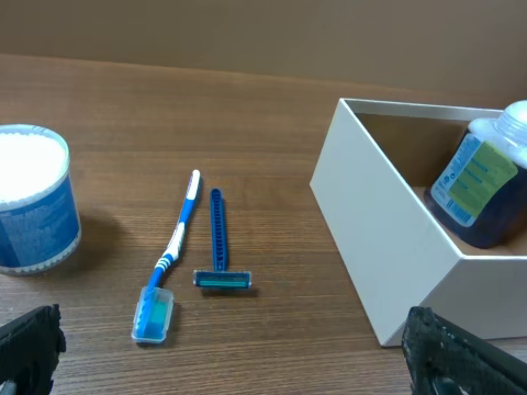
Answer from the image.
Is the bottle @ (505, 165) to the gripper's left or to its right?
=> Pretty sure it's right.
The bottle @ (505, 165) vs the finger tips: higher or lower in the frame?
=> In the frame, the bottle @ (505, 165) appears higher than the finger tips.
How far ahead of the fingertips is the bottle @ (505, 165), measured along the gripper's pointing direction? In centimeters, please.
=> Still 21 centimeters.
